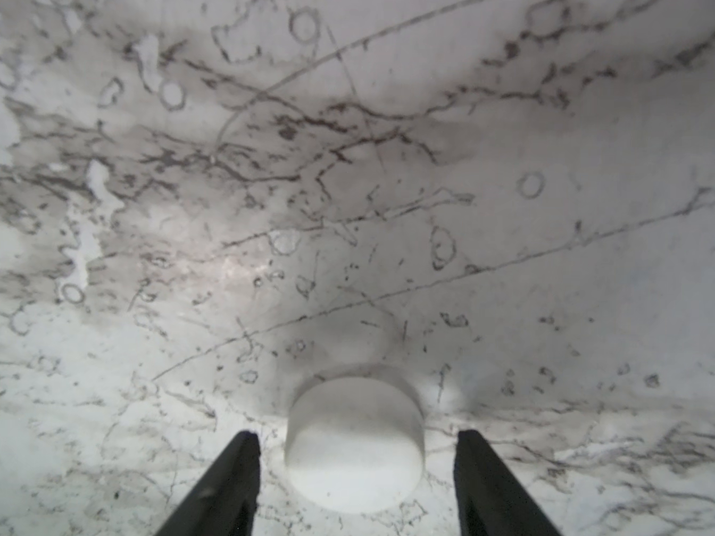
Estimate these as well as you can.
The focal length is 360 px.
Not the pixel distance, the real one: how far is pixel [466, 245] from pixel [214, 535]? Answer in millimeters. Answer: 75
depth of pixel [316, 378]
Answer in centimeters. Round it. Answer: 10
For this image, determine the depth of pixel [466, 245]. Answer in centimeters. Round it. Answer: 8
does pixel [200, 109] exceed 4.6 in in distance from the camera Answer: No
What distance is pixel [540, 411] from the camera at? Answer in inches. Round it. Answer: 4
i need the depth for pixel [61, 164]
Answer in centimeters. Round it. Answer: 8
